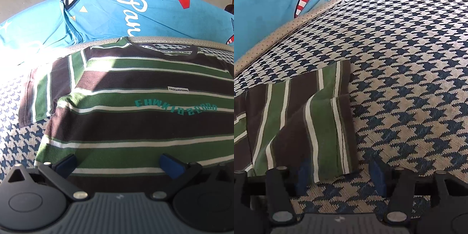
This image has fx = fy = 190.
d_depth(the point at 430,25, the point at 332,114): 61mm
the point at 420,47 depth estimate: 238mm
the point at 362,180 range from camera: 160mm
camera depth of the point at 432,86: 198mm
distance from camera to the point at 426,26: 262mm
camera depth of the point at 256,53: 342mm
